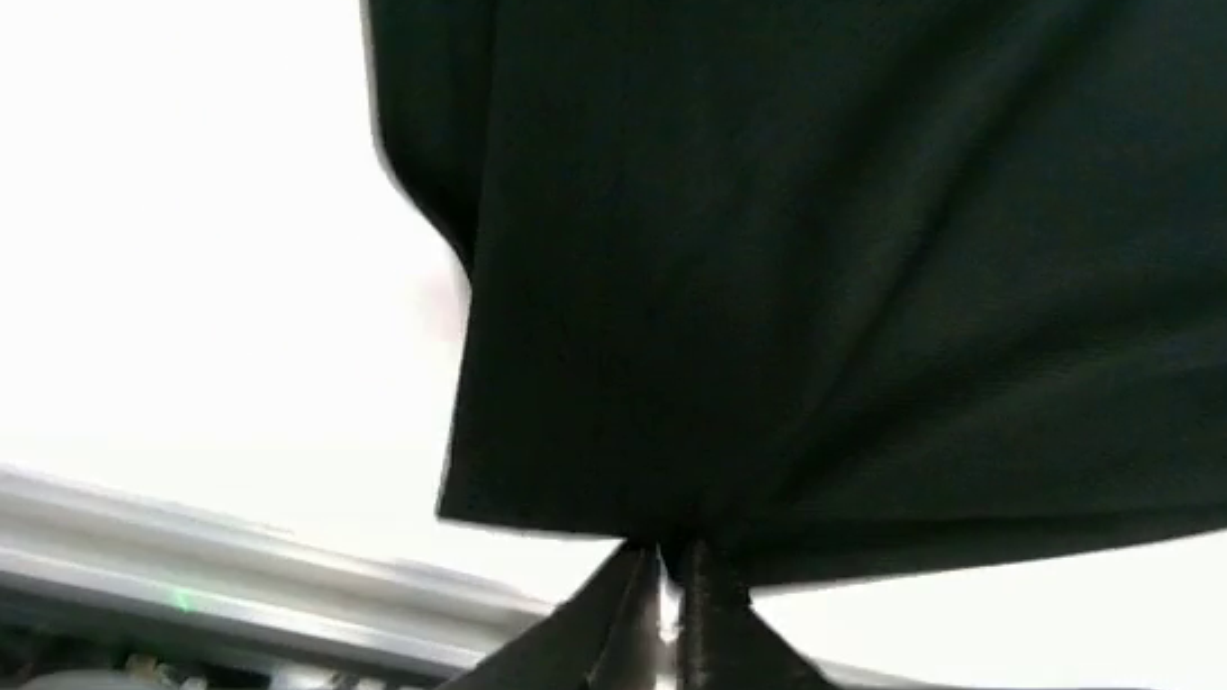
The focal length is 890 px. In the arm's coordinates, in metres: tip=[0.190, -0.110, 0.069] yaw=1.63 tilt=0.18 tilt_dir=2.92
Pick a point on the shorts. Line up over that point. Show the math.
Shorts: pixel (900, 248)
Where the gripper would land: (666, 383)
Offset right in the picture: about 0.046 m
Offset up in the picture: about 0.028 m
Picture right, in the arm's axes = (cos(yaw), sin(yaw)) = (cos(1.63), sin(1.63)) = (-0.059, 0.998)
Picture up, in the arm's axes = (-sin(yaw), cos(yaw)) = (-0.998, -0.059)
Move = offset right * picture right + offset up * picture up = 0.046 * (-0.059, 0.998) + 0.028 * (-0.998, -0.059) = (-0.031, 0.044) m
New position = tip + move = (0.190, -0.110) + (-0.031, 0.044) = (0.159, -0.066) m
Distance to move = sqrt((-0.031)^2 + 0.044^2) = 0.054 m
Lined up before the move (within 0.02 m)? 0.054 >= 0.02, so no
